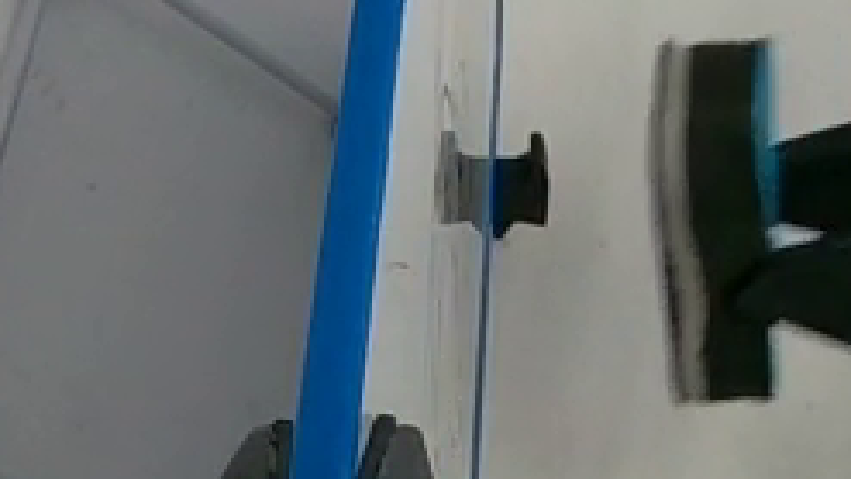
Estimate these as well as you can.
How long does the eraser measure from end to end, in centimetres? It may not be in the frame, in which case answer missing.

It's 6.9 centimeters long.

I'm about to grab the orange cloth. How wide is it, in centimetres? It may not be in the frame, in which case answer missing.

missing

